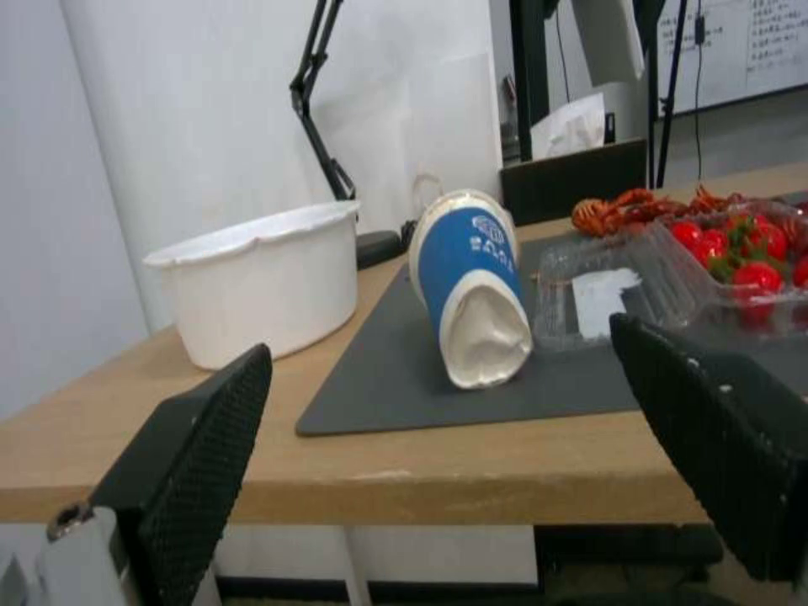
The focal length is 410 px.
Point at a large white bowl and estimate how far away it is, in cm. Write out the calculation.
Position in the image: (270, 279)
Edges: (174, 316), (356, 261)
Apparent size = sqrt((356 - 174)^2 + (316 - 261)^2) = 190 px
Actual size: about 18.4 cm
Depth = focal length * actual size / apparent size = 410 * 18.4 / 190 = 39.7 cm
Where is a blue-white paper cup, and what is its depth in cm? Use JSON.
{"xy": [464, 249], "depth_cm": 28.1}
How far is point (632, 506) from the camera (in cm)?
19.0
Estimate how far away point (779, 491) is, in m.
0.067
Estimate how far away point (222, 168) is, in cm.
93.9
